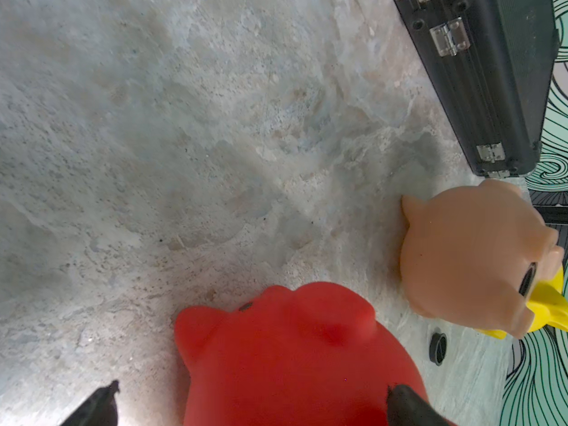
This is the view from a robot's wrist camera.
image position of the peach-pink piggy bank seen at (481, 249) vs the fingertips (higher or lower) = higher
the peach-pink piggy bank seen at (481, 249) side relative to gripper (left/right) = right
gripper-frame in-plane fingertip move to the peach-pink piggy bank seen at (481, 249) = 18.1 centimetres to the right, then 3.3 centimetres down
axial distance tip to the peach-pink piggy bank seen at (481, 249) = 13.8 centimetres
